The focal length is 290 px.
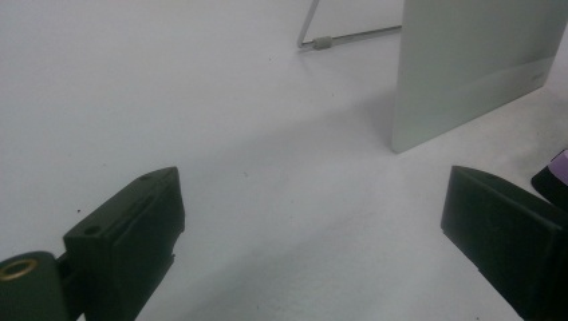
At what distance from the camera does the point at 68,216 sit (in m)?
0.144

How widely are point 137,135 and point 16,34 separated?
0.601 ft

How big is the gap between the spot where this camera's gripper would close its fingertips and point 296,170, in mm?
66

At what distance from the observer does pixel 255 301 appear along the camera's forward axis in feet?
0.413

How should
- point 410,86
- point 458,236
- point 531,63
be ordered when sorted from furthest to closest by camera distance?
point 531,63 > point 410,86 > point 458,236

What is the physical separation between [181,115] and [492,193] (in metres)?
0.186

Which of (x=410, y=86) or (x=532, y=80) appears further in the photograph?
(x=532, y=80)

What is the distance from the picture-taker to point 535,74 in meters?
0.263

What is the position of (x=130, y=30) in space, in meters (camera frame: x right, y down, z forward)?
(-0.151, -0.129, 0.284)

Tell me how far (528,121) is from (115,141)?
31.7cm

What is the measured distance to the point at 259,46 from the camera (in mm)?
288

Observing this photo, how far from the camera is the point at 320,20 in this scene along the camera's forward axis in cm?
35.4

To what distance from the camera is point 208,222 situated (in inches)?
5.89

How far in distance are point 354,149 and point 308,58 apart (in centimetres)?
12.7

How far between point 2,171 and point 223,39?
8.10 inches

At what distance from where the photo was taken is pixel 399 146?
0.194 m

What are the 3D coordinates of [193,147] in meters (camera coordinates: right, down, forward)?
(-0.057, -0.008, 0.184)

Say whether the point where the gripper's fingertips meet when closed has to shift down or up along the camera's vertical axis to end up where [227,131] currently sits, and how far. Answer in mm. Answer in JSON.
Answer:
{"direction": "up", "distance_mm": 27}

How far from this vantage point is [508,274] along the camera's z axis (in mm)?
72

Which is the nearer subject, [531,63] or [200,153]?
[200,153]

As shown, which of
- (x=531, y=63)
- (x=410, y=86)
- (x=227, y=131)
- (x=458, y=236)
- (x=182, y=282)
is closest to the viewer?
(x=458, y=236)

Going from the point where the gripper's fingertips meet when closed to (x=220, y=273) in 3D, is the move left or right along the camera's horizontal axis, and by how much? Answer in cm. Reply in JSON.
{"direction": "left", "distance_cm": 3.9}

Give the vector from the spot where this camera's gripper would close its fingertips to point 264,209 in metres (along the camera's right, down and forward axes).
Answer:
(-0.020, 0.019, 0.045)

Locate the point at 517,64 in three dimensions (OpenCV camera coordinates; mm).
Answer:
(193, -79, 238)

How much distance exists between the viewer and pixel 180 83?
23.2 cm

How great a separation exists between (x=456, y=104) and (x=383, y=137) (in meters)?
0.059

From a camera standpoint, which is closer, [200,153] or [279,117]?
[200,153]
